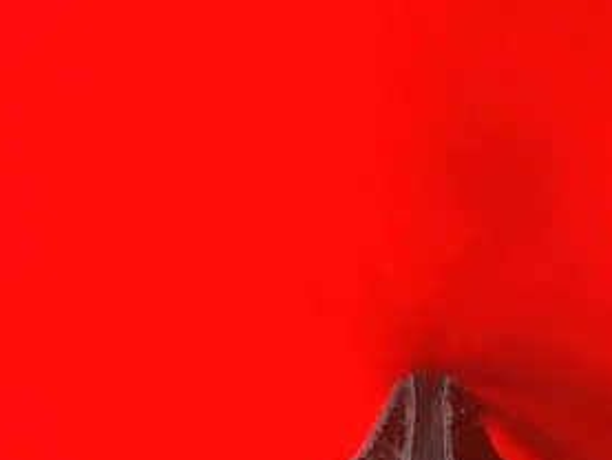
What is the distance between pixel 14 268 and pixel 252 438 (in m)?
0.05

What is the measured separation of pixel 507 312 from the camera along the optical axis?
0.456 ft

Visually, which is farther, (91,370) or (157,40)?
(91,370)

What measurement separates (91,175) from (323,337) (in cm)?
4.9

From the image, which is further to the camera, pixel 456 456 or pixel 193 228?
pixel 193 228

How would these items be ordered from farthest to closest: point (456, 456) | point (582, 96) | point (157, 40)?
point (157, 40) → point (582, 96) → point (456, 456)

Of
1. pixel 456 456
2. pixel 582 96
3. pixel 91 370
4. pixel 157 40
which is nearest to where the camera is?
pixel 456 456

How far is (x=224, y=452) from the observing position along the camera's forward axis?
0.544ft

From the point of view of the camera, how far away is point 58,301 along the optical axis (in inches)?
6.62

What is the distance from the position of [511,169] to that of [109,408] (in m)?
0.09

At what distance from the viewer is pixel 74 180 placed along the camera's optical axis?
0.16m

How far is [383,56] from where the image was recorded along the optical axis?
5.32 inches

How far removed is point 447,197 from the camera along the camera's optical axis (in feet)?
0.45

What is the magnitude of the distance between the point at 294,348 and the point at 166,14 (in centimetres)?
6.0

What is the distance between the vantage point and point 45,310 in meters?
0.17

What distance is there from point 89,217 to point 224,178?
2.8 cm

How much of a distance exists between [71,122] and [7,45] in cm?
1.7

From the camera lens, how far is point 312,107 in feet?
0.46

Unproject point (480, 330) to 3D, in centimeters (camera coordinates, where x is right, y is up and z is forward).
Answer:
(2.9, -1.7, 14.2)

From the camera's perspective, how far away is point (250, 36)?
14.2 cm

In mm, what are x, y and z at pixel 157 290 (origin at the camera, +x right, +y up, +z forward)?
(-26, -11, 160)

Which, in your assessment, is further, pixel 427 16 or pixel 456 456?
pixel 427 16

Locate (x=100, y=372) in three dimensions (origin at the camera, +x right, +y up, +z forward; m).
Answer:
(-0.038, -0.027, 0.170)
